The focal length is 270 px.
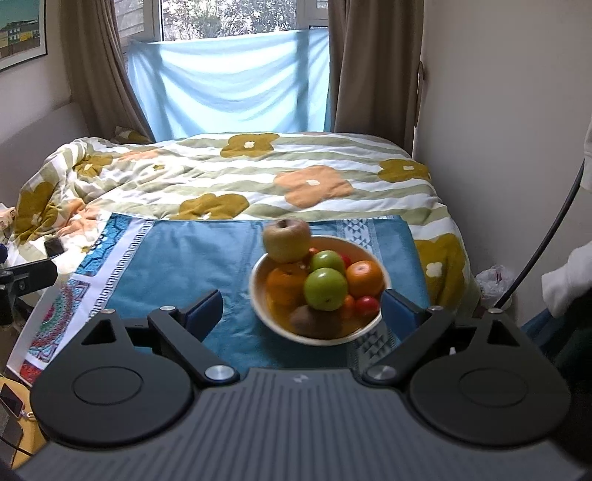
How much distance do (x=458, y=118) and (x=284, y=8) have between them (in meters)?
1.176

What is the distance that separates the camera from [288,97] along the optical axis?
1603mm

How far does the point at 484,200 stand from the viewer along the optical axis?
2.883 feet

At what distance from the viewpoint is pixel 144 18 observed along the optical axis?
1.180m

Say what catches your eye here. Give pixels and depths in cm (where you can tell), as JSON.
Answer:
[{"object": "black cable", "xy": [544, 241]}, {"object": "white sleeve", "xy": [566, 285]}, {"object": "blue cloth", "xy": [192, 259], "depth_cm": 47.2}, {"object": "yellow-brown apple", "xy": [286, 238], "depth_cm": 38.5}, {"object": "kiwi", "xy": [315, 322], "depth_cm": 32.9}, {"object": "cream bowl", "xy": [386, 276], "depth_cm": 39.3}]

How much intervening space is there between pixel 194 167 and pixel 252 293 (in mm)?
987

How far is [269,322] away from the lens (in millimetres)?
334

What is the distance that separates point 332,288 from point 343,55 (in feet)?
4.750

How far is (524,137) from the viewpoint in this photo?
61.5 centimetres

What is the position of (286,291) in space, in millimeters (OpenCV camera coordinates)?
(-17, 86, 364)

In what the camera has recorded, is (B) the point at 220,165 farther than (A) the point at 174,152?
No

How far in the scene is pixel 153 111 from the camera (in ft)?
5.203

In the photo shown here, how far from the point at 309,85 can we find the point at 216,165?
827 millimetres

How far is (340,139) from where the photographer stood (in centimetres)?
133.7

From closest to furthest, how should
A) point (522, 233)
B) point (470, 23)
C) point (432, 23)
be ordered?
1. point (522, 233)
2. point (470, 23)
3. point (432, 23)

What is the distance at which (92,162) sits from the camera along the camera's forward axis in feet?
3.780

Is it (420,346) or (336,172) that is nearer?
(420,346)

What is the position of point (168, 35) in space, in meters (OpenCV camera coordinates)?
(-0.834, -1.221, 1.300)
